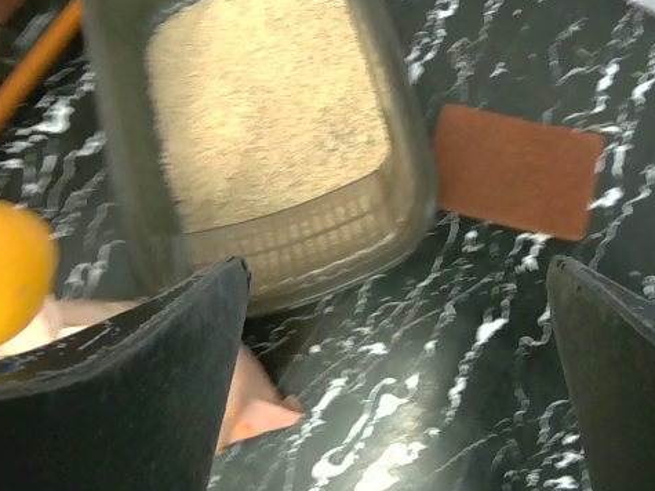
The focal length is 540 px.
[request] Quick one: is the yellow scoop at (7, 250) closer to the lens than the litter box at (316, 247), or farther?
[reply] Closer
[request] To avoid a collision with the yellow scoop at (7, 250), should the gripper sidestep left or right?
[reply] Right
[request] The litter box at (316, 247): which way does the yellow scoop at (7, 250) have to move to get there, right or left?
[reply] Right
